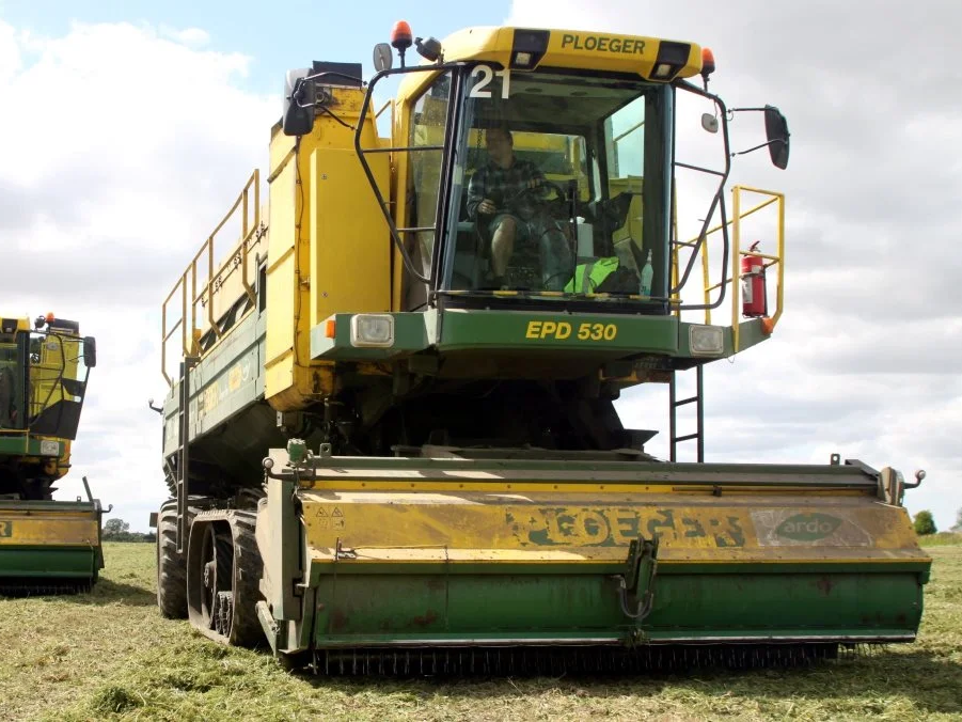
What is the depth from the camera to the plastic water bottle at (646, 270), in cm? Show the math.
Opposite edges: (648, 251), (645, 295)
Actual size across the view ≈ 25.8 cm
Apparent size = √((648 - 645)² + (295 - 251)²) = 44 px
Focal length ≈ 1300 px
Depth = focal length × actual size / apparent size = 1300 × 25.8 / 44 = 762.3 cm
